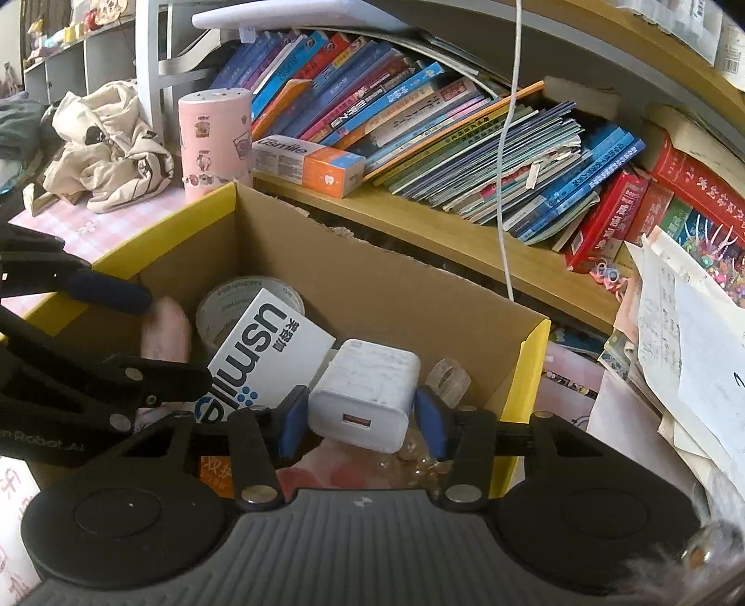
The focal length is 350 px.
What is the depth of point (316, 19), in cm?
27.1
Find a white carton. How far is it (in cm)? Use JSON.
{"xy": [275, 350], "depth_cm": 18.5}
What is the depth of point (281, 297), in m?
0.268
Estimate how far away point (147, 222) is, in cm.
39.2
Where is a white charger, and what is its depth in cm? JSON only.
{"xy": [361, 402], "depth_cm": 12.4}
